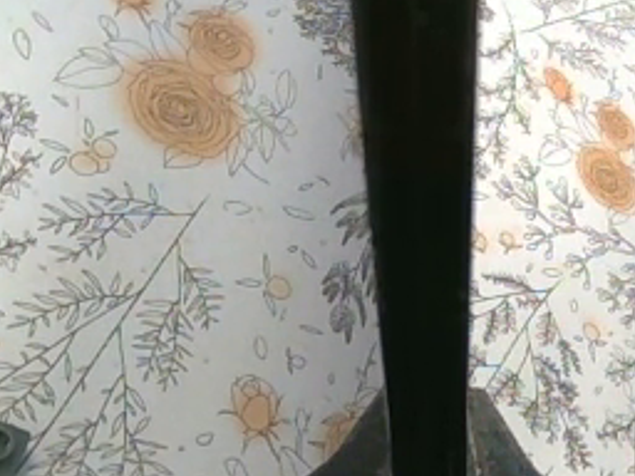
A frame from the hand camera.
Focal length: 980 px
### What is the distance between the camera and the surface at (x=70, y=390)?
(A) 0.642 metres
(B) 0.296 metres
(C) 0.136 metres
(B) 0.296 metres

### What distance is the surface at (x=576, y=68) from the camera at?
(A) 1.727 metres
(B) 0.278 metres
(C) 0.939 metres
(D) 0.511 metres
(D) 0.511 metres

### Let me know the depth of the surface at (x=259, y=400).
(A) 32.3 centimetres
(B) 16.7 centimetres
(A) 32.3 centimetres

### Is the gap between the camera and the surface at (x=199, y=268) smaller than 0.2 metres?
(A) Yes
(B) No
(B) No

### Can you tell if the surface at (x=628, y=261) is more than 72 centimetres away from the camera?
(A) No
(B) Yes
(A) No

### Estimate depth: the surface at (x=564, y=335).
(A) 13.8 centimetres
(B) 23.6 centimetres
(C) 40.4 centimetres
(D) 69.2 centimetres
(C) 40.4 centimetres

